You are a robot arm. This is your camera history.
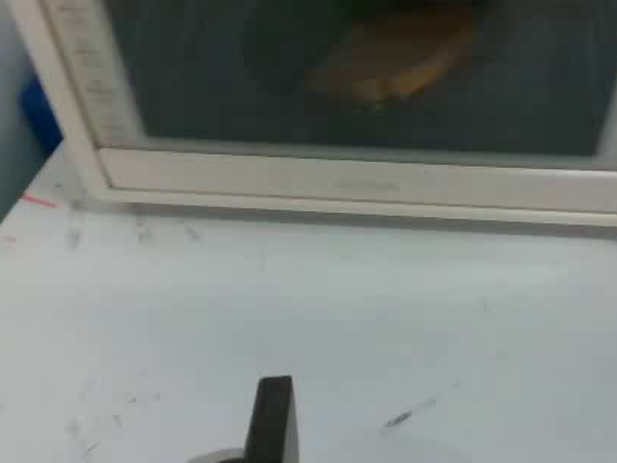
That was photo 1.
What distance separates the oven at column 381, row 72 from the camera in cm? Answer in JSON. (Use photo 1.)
{"estimate_cm": 61.3}
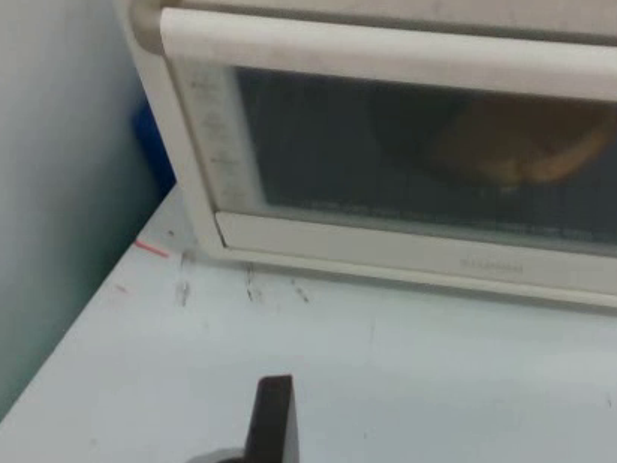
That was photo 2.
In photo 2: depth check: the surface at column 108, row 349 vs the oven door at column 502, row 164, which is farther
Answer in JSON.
{"estimate": "surface at column 108, row 349"}
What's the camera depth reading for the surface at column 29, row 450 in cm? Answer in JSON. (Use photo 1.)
{"estimate_cm": 61.9}
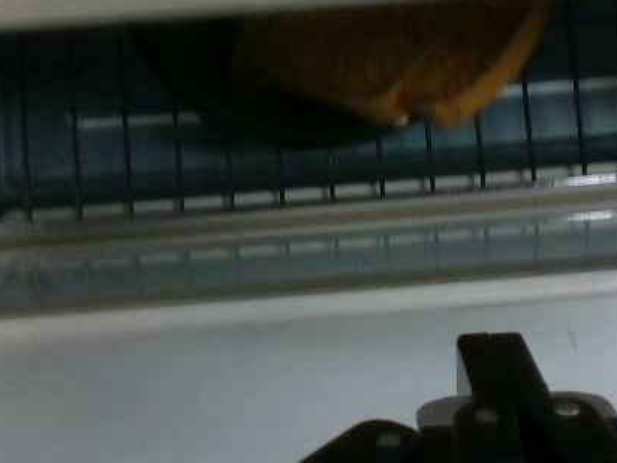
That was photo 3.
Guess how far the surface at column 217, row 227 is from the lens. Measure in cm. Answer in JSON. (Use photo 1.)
{"estimate_cm": 73.6}
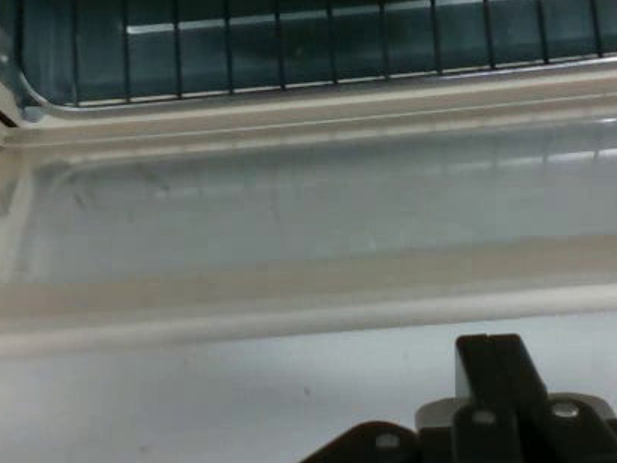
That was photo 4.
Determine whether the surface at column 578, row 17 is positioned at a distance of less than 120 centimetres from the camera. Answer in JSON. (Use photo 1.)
{"estimate": true}
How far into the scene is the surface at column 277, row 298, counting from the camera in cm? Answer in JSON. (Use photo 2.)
{"estimate_cm": 70.4}
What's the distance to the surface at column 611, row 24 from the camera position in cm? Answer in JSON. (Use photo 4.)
{"estimate_cm": 44.3}
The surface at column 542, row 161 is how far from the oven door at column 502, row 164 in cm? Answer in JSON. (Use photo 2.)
{"estimate_cm": 2.5}
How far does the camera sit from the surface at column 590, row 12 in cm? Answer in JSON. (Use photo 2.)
{"estimate_cm": 43.5}
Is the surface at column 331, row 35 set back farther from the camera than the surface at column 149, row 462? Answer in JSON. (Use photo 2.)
{"estimate": false}
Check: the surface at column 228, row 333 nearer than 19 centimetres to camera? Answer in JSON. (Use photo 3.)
{"estimate": false}
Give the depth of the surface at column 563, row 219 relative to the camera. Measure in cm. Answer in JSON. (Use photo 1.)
{"estimate_cm": 67.7}
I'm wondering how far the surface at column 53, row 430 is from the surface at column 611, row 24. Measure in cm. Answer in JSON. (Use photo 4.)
{"estimate_cm": 33.4}
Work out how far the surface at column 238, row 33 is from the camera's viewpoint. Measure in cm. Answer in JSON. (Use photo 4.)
{"estimate_cm": 47.1}
